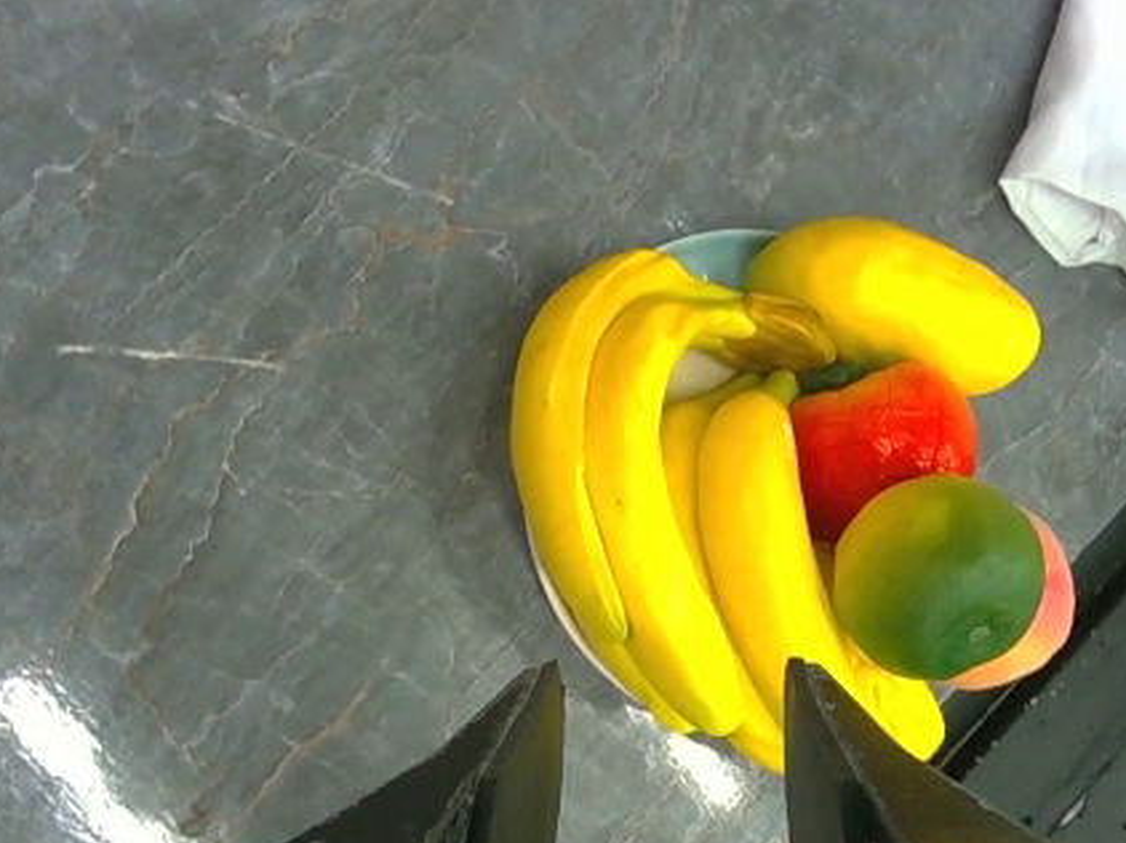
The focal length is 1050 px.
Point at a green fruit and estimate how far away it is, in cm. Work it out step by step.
Pixel: (937, 564)
Edge pixels: (864, 650), (1009, 505)
Apparent size = √((1009 - 864)² + (650 - 505)²) = 205 px
Physical size ≈ 7.0 cm
Depth = focal length · physical size / apparent size = 1050 · 7.0 / 205 = 35.9 cm
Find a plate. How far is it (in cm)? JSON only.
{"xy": [716, 257], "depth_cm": 42.4}
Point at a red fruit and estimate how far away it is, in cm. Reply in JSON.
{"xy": [900, 425], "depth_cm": 38.4}
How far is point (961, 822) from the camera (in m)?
0.092
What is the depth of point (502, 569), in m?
0.401
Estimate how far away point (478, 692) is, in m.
0.397
